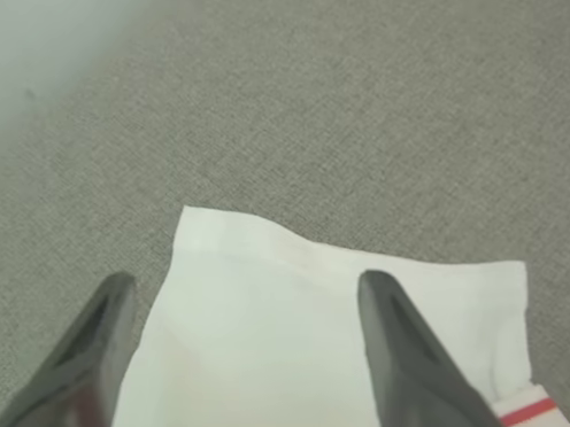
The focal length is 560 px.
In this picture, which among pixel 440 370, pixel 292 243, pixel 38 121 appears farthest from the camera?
pixel 38 121

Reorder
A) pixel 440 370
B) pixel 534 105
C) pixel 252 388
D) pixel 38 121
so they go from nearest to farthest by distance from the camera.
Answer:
pixel 440 370
pixel 252 388
pixel 534 105
pixel 38 121

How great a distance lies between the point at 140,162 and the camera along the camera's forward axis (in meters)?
0.250

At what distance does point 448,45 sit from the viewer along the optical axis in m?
0.264

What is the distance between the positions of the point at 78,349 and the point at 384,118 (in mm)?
187

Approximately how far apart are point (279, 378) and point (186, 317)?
1.66 inches

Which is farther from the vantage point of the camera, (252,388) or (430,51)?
(430,51)

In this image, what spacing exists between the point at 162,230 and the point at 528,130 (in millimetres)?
154

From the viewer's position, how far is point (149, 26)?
305 mm

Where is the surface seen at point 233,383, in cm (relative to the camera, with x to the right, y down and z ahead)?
(-1.8, 6.0, 18.9)

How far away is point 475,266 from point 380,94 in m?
0.090

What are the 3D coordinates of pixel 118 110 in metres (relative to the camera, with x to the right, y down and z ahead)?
(-0.081, -0.050, 0.271)

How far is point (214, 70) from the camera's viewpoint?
0.276m

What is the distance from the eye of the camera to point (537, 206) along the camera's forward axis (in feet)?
0.713

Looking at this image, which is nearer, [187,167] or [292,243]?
[292,243]

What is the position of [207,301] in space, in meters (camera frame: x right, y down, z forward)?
(-0.029, 0.033, 0.205)

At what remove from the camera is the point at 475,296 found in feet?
0.644

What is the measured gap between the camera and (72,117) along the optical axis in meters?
0.275

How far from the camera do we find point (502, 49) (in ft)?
0.849

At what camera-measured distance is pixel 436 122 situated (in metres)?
0.242

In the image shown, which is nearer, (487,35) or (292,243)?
(292,243)

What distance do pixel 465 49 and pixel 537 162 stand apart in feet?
0.214

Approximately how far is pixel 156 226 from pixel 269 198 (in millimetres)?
48
